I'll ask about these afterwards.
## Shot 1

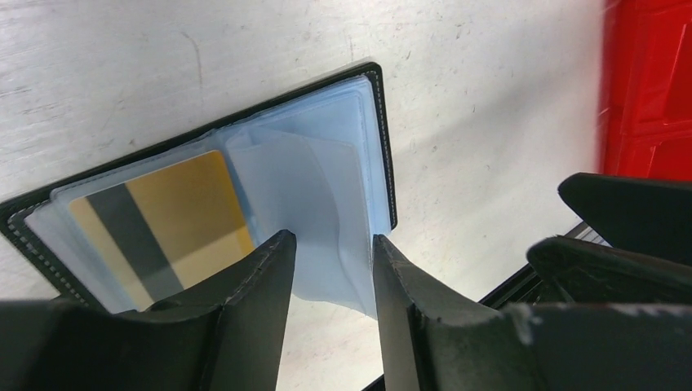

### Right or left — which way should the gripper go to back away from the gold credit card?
Right.

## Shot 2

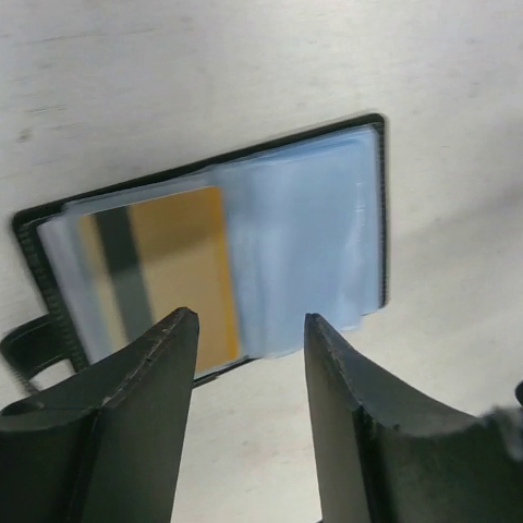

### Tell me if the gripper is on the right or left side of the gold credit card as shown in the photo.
Right.

